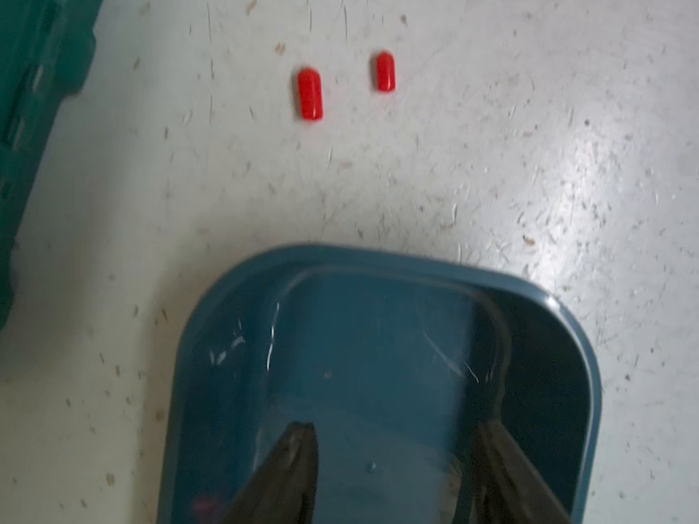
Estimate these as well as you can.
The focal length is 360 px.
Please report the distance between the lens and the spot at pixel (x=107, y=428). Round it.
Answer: 22 cm
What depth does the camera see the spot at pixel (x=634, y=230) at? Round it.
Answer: 18 cm
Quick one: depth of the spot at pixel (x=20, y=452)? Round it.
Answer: 23 cm
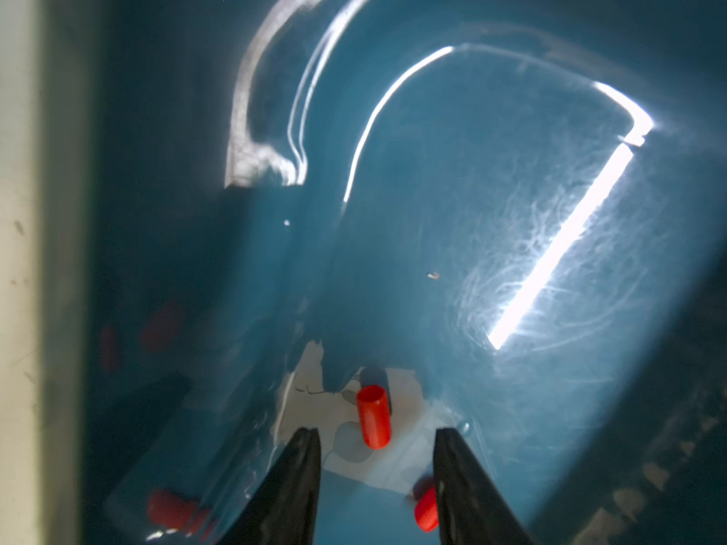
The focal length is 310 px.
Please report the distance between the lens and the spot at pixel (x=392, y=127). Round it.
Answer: 8 cm
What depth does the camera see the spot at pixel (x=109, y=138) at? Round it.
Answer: 9 cm
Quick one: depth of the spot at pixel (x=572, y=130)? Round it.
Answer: 8 cm
